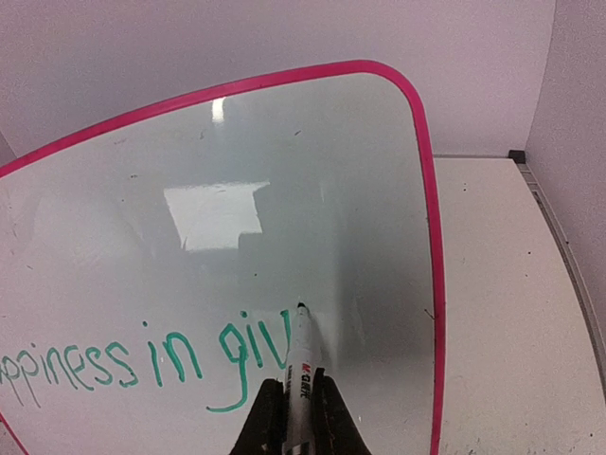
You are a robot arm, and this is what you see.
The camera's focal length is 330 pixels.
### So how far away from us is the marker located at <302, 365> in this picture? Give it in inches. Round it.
4in.

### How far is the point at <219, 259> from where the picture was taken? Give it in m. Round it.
0.14m.

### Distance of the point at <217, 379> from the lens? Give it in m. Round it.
0.16m.

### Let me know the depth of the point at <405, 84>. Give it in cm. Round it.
13cm.

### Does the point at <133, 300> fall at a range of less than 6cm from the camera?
No.

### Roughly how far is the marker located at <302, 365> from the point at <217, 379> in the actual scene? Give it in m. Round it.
0.08m.

